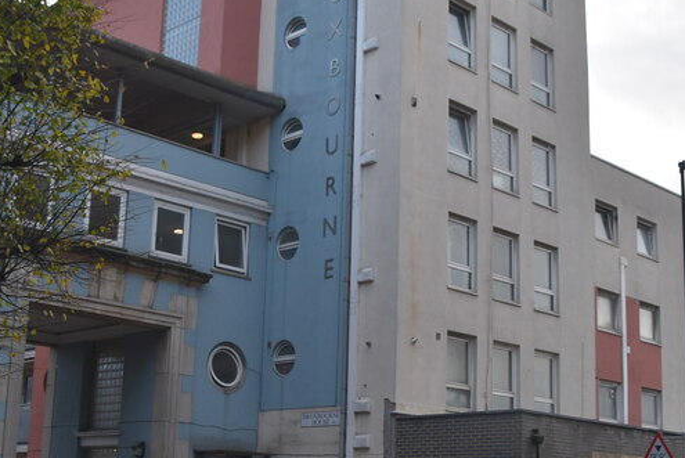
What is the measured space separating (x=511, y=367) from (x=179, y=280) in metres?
9.07

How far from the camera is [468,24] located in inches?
1233

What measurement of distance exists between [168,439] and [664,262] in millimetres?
18864

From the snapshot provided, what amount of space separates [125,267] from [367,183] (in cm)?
625

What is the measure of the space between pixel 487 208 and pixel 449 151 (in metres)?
1.90

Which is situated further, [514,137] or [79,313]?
[514,137]

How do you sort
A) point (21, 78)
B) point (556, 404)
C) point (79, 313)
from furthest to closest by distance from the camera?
point (556, 404) > point (79, 313) > point (21, 78)

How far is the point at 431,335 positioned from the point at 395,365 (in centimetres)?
149

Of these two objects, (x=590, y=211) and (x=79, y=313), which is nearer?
(x=79, y=313)

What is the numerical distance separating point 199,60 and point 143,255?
741 centimetres

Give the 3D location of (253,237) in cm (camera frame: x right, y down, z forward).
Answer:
(-235, 22, 3042)

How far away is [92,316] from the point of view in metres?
27.1

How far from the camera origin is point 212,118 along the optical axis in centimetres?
3165

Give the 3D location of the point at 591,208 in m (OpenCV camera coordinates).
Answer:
(7.36, -0.61, 33.93)

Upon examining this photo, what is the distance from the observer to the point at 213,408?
28.6 metres

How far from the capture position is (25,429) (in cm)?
3893

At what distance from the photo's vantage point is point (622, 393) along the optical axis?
115ft

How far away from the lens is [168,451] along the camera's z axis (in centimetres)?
2736

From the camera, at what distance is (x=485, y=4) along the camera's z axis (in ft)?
104

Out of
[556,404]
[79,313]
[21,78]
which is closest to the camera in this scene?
[21,78]

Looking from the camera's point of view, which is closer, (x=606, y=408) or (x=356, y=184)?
(x=356, y=184)

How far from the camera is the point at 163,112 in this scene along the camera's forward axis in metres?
32.6

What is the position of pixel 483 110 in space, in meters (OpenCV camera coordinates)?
(3.78, -3.18, 30.73)
